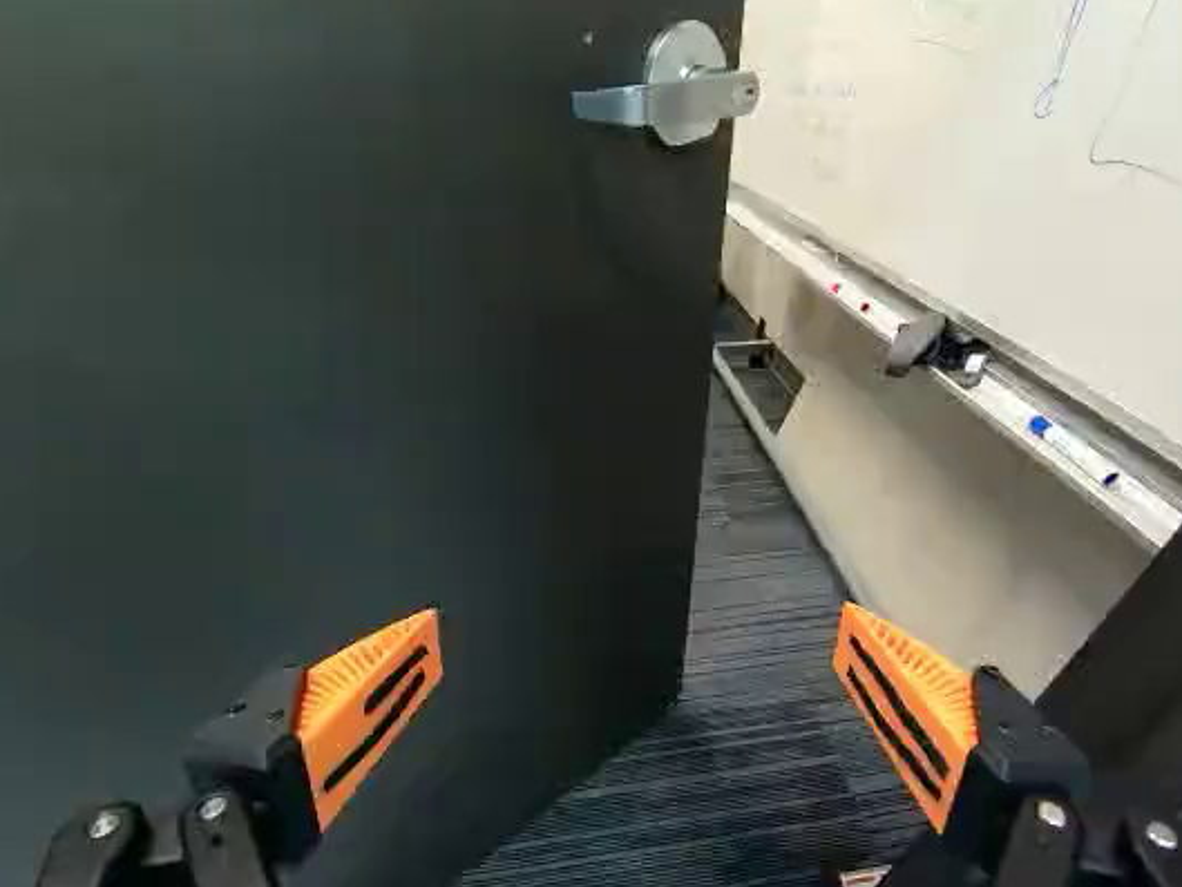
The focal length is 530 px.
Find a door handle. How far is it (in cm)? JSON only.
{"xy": [684, 86], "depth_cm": 38.0}
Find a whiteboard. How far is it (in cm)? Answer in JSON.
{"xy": [1008, 94], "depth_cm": 66.2}
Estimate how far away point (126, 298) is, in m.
0.287
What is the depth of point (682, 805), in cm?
94.1
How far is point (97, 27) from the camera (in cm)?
23.3
